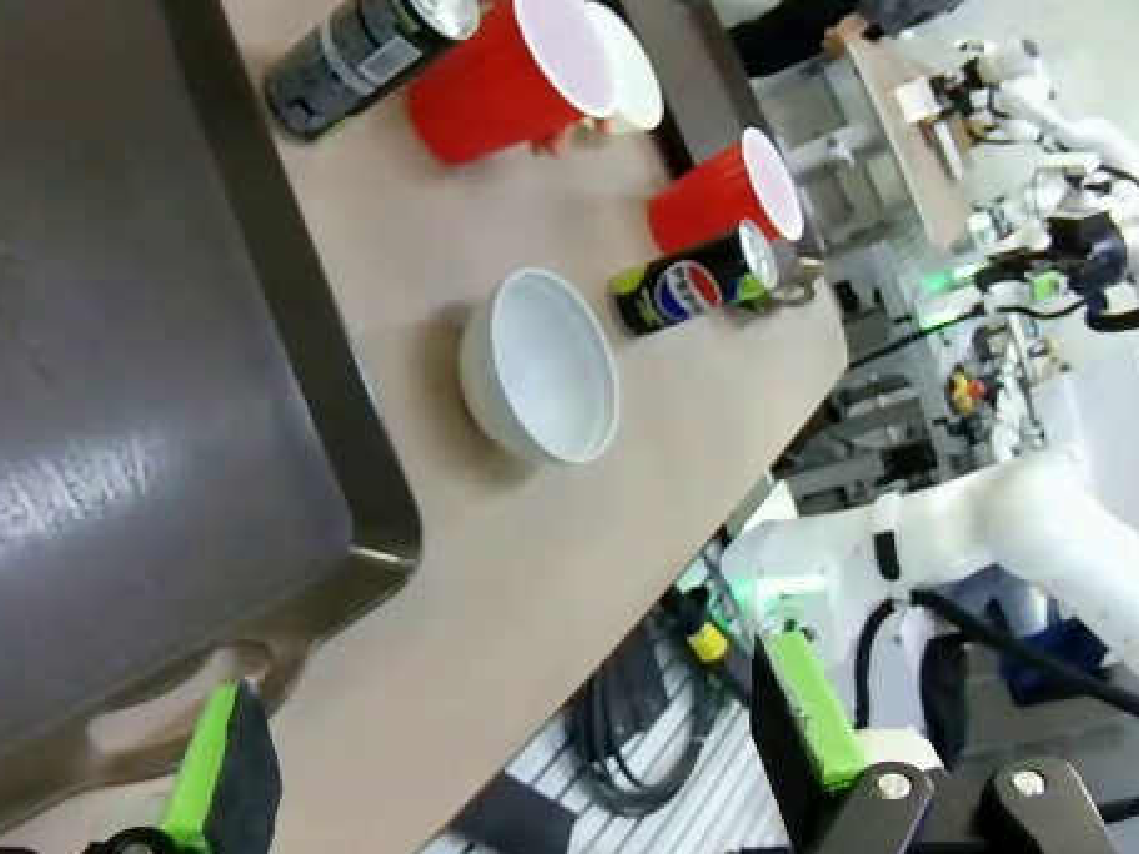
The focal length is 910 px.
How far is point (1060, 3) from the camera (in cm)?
332.1
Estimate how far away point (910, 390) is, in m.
2.712
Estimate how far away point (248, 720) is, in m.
0.116
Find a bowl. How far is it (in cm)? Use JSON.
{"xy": [540, 375], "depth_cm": 55.1}
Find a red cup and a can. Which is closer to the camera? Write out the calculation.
Red cup: pixel (533, 71), depth ≈ 50.7 cm
Can: pixel (418, 8), depth ≈ 39.8 cm
Compare the depths: 39.8 < 50.7
Closer to the camera: can
